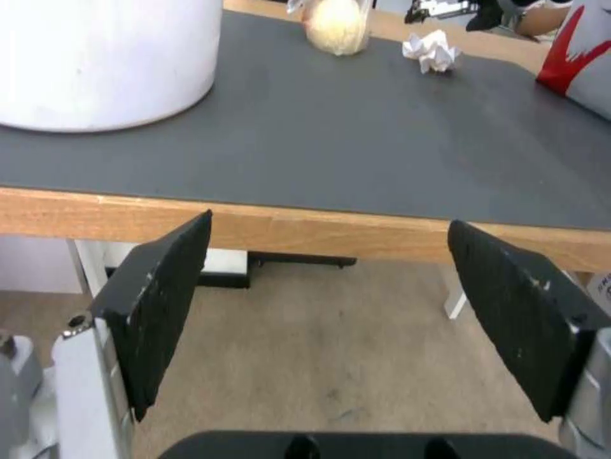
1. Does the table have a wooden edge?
Yes, it does.
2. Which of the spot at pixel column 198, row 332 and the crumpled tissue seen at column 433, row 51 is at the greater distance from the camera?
The spot at pixel column 198, row 332
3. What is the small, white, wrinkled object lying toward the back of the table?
It looks like a crumpled piece of paper or tissue.
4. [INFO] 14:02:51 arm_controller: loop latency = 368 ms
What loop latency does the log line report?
368 ms
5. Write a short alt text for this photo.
Open robot gripper facing a grey-topped table with several items
